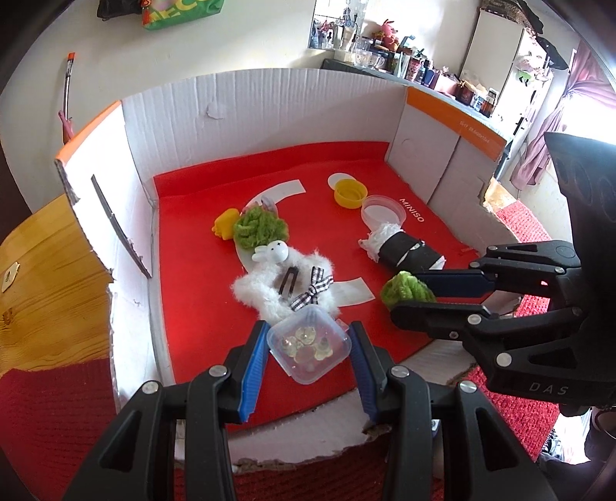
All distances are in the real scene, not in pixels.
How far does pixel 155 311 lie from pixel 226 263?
0.198 ft

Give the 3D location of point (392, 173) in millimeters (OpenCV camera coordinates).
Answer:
(97, -108, 249)

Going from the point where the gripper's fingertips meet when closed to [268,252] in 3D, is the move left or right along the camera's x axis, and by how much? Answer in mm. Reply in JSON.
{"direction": "left", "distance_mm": 25}

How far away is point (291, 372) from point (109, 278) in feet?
0.342

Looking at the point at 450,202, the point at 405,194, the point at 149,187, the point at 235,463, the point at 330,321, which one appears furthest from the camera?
the point at 405,194

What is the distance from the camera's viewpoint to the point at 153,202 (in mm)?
178

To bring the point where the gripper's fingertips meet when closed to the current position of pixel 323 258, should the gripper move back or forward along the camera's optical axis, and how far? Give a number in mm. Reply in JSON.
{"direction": "forward", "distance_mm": 22}

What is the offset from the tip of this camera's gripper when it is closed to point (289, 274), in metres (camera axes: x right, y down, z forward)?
(-0.012, -0.030, 0.011)

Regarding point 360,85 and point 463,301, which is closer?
point 463,301

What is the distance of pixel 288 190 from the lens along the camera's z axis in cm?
21.1

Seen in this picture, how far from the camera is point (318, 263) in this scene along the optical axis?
0.484 ft

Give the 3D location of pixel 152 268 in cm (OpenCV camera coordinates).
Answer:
(-11.5, 0.2, 14.7)

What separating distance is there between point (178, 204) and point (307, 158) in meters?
0.134

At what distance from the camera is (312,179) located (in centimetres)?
22.5

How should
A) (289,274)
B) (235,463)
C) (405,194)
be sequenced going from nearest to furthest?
1. (235,463)
2. (289,274)
3. (405,194)

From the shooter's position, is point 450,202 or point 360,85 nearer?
point 360,85

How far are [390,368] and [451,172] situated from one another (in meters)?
0.202

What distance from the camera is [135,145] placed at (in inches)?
5.23

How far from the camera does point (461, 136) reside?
0.158 metres

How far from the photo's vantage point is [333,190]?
0.719 ft

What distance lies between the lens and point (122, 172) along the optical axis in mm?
116

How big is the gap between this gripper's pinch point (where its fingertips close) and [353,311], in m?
0.032

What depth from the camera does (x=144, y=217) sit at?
6.09 inches

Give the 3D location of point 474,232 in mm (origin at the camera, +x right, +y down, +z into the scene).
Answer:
(156, -32, 182)

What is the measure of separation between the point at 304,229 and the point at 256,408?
0.434 feet

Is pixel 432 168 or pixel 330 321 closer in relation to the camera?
pixel 330 321

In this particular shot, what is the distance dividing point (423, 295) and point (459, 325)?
0.032 metres
